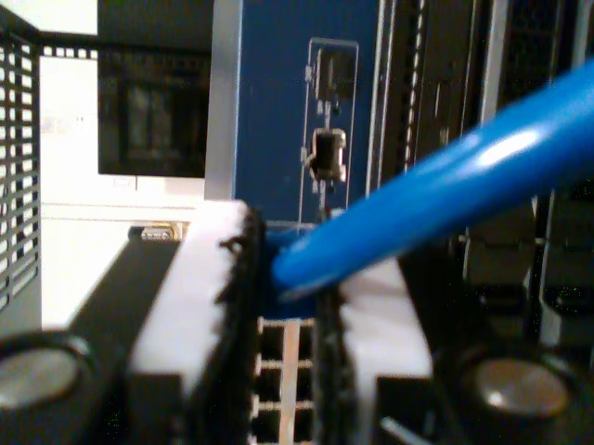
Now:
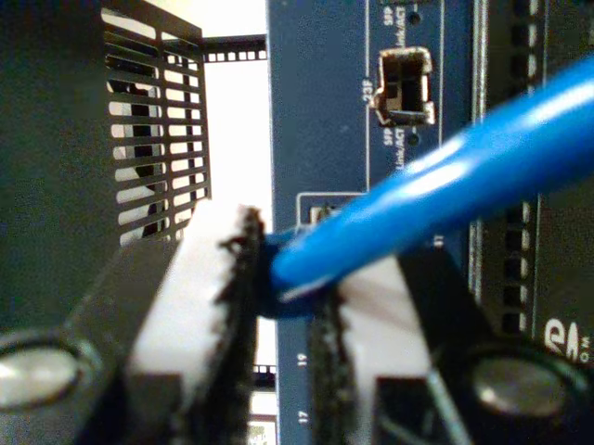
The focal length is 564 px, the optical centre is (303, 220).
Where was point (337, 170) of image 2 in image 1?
[280, 206]
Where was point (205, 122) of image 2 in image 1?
[37, 123]
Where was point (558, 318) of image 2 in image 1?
hidden
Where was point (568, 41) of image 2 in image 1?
[428, 140]
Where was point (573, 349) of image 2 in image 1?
hidden
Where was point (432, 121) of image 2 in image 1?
[343, 178]
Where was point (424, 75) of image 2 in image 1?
[341, 148]
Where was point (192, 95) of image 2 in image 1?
[24, 95]
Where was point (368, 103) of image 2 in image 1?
[303, 163]
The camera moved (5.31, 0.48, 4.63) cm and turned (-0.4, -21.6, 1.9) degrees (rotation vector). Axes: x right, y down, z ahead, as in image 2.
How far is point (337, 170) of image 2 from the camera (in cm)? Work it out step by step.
In image 1: (280, 206)
Lens distortion: small
Without the rotation = (280, 206) rotated by (0.4, 21.6, -1.9) degrees = (500, 198)
Shift in x = 500 − 337 = 163 px
Pixels from centre = 500 − 303 = 197 px
Depth = (focal length × move right − pixels from centre × move ahead) ÷ shift = (564 × 5.31 − 197 × 4.63) ÷ 163 = (2994.84 − 912.11) ÷ 163 = 2082.73 ÷ 163 = 12.8 cm
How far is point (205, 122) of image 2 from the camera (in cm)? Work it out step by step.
In image 1: (37, 123)
Lens distortion: small
Without the rotation = (37, 123) rotated by (0.4, 21.6, -1.9) degrees = (264, 133)
Shift in x = 264 − 205 = 59 px
Pixels from centre = 264 − 303 = -39 px
Depth = (focal length × move right − pixels from centre × move ahead) ÷ shift = (564 × 5.31 − (-39) × 4.63) ÷ 59 = (2994.84 − (-180.57)) ÷ 59 = 3175.41 ÷ 59 = 53.8 cm
